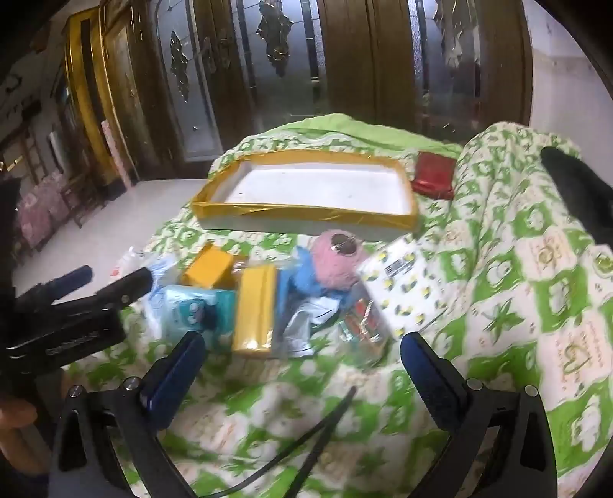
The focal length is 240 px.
Q: Kindly provide the distance between point [329, 73] and point [303, 124]. Give it in mm. Format: JSON
A: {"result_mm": 674}
Q: From the camera's point of view, is point [465, 218] more than 500 millimetres away? Format: JSON
A: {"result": false}
Q: does point [323, 458] sit further than 200 millimetres away from the lens
Format: JSON
A: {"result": false}
